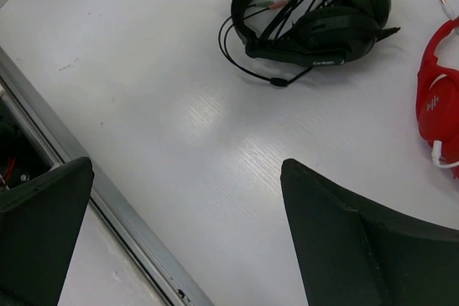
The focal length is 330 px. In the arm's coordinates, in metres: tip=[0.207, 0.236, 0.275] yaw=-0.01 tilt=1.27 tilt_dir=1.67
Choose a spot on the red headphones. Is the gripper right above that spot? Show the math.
Red headphones: pixel (437, 99)
Going straight down, the gripper lands at: (270, 218)
Offset right in the picture: about 0.172 m
Offset up in the picture: about 0.097 m
Picture right, in the arm's axes = (cos(yaw), sin(yaw)) = (cos(-0.01), sin(-0.01)) = (1.000, -0.010)
Picture up, in the arm's axes = (-sin(yaw), cos(yaw)) = (0.010, 1.000)
Move = offset right * picture right + offset up * picture up = 0.172 * (1.000, -0.010) + 0.097 * (0.010, 1.000) = (0.173, 0.095) m
New position = tip + move = (0.207, 0.236) + (0.173, 0.095) = (0.380, 0.331) m
Distance to move = sqrt(0.173^2 + 0.095^2) = 0.197 m
Lined up (within 0.02 m)? 0.197 >= 0.02, so no
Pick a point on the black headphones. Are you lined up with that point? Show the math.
Black headphones: pixel (336, 33)
Going straight down, the gripper lands at: (270, 218)
Offset right in the picture: about 0.094 m
Offset up in the picture: about 0.180 m
Picture right, in the arm's axes = (cos(yaw), sin(yaw)) = (cos(-0.01), sin(-0.01)) = (1.000, -0.010)
Picture up, in the arm's axes = (-sin(yaw), cos(yaw)) = (0.010, 1.000)
Move = offset right * picture right + offset up * picture up = 0.094 * (1.000, -0.010) + 0.180 * (0.010, 1.000) = (0.096, 0.179) m
New position = tip + move = (0.207, 0.236) + (0.096, 0.179) = (0.303, 0.415) m
Distance to move = sqrt(0.096^2 + 0.179^2) = 0.203 m
Lined up (within 0.02 m)? 0.203 >= 0.02, so no
